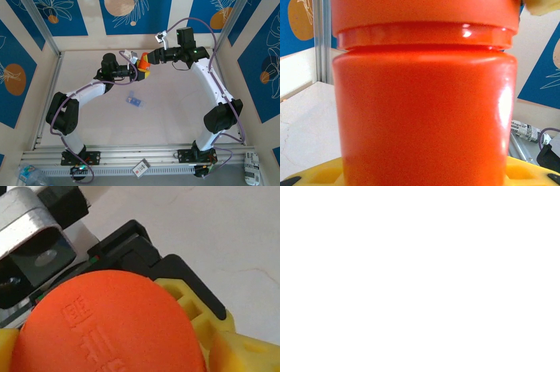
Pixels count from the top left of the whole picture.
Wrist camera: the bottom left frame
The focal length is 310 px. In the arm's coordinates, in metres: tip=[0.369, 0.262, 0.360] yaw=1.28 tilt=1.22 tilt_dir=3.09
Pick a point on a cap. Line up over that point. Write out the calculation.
Cap: pixel (106, 352)
Where the gripper would land: (117, 344)
Offset right in the image ≈ 0.006 m (measured in the arm's xy plane; from this camera angle, the point appears left of the landing spot)
Offset up in the image ≈ -0.007 m
Image right, in the arm's axes = (cos(yaw), sin(yaw)) = (cos(1.28), sin(1.28)) = (0.287, 0.958)
Image up, in the arm's axes = (-sin(yaw), cos(yaw)) = (-0.958, 0.287)
Move = offset right * image right + offset up * image up = 0.006 * (0.287, 0.958) + (-0.007) * (-0.958, 0.287) = (0.008, 0.004) m
New position = tip + move = (0.369, 0.262) + (0.008, 0.004) = (0.377, 0.266) m
Length of the move = sqrt(0.008^2 + 0.004^2) = 0.009 m
Lined up already (within 0.02 m)? 0.009 < 0.02, so yes
